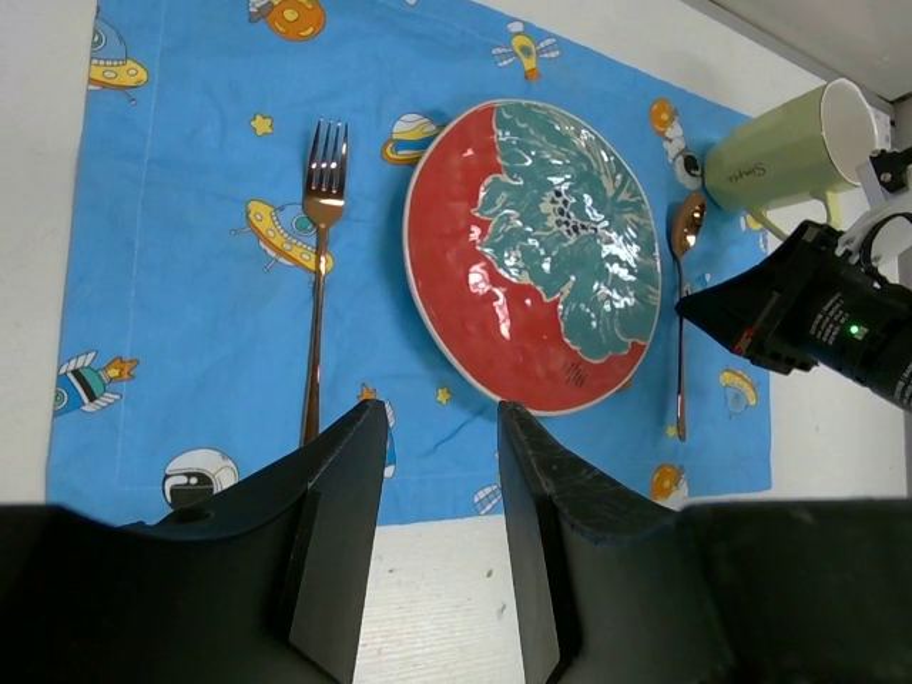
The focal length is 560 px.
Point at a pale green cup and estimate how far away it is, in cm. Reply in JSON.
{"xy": [802, 150], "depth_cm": 41.5}
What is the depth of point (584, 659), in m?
0.063
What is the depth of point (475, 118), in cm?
36.2
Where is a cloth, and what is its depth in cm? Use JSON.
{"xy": [178, 398], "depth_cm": 28.6}
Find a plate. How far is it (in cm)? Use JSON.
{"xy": [533, 267], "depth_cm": 39.1}
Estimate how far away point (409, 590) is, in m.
0.340
